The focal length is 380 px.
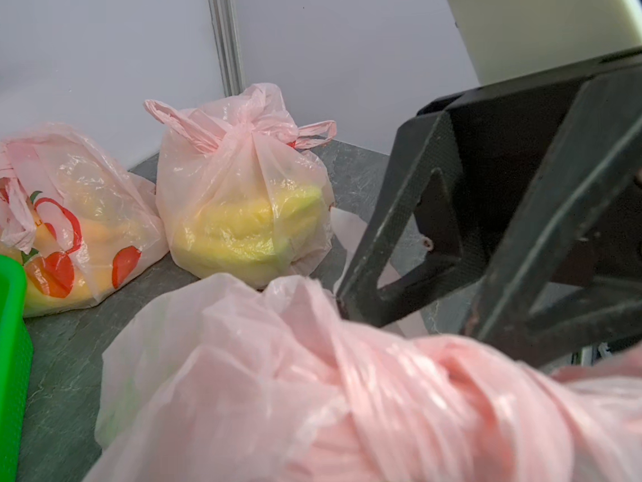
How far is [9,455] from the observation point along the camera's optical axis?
0.960ft

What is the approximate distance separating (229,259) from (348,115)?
0.462 meters

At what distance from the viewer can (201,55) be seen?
2.568ft

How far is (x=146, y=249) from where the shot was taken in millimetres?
461

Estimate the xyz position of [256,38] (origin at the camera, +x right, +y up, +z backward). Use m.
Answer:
(-0.135, 0.391, -0.784)

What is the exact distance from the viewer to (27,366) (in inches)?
14.38

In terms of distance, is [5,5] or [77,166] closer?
[77,166]

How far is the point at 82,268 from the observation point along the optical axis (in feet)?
1.310

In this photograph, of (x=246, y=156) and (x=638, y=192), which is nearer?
(x=638, y=192)

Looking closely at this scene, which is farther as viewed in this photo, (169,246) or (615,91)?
(169,246)

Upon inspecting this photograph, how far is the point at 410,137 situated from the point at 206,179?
12.70 inches

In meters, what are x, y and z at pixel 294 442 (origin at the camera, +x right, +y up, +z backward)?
(-0.005, -0.035, -0.069)

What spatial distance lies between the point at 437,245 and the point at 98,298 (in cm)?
40.9

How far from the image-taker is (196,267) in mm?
437

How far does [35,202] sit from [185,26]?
48.6cm

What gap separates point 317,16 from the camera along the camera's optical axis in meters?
0.696

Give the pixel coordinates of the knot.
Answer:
(408, 401)

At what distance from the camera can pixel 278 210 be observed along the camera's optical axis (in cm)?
42.0
